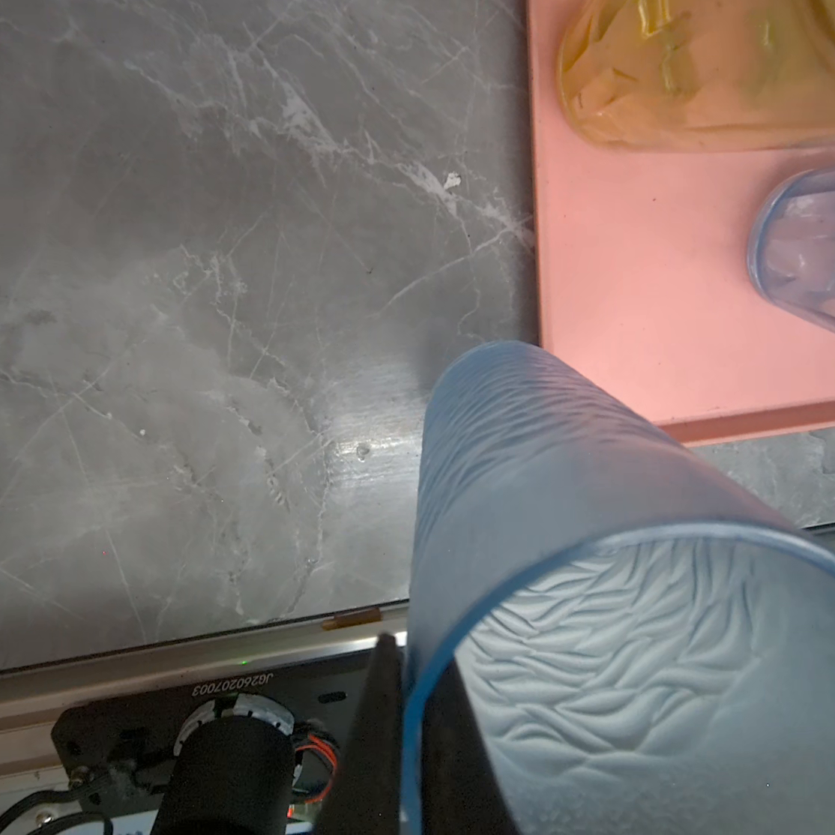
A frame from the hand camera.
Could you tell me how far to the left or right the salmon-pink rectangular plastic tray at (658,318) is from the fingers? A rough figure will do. Right 12 centimeters
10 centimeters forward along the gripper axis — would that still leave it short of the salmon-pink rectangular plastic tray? Yes
